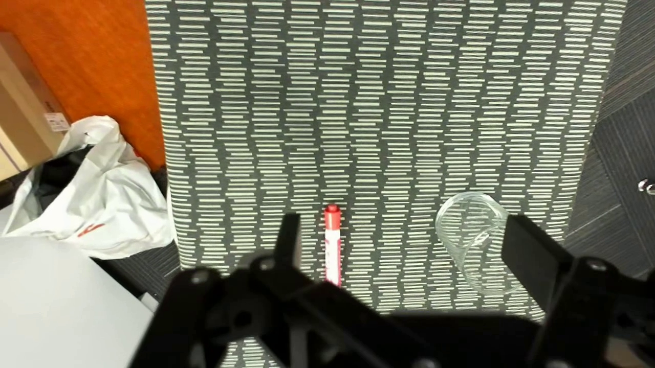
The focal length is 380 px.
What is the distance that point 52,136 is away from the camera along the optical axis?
83.6 centimetres

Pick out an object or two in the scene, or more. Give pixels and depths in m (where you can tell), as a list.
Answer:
- glass [473,240]
- white bag [112,199]: 0.831 m

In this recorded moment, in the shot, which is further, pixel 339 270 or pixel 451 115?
pixel 339 270

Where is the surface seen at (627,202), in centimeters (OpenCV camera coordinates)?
(90.1, 5.4, 114.2)

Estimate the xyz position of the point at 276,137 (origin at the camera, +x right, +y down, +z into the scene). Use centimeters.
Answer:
(-5.7, -5.0, 39.8)

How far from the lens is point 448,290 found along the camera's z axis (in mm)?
486

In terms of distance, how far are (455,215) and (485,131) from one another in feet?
0.34

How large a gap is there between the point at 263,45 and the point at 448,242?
30.5 centimetres

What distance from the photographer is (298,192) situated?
42.3 centimetres

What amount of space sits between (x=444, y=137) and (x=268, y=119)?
0.19 m

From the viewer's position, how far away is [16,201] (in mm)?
818

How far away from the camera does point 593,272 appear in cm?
11.2

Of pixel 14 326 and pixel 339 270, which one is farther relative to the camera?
pixel 14 326

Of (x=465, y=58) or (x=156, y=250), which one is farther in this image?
(x=156, y=250)

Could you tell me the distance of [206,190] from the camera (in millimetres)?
413

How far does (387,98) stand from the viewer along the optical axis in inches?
15.43

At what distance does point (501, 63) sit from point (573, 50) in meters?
0.08

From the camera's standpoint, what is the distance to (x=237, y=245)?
44.0cm
